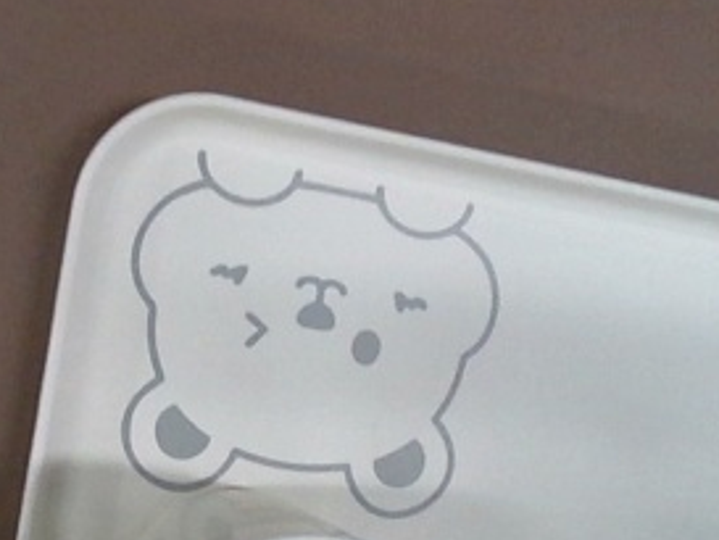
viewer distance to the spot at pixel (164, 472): 26.6 cm
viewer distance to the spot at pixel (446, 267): 28.8 cm
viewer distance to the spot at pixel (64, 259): 25.2 cm
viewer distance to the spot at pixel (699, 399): 31.3 cm
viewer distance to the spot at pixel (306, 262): 27.6 cm
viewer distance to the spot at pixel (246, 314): 27.2 cm
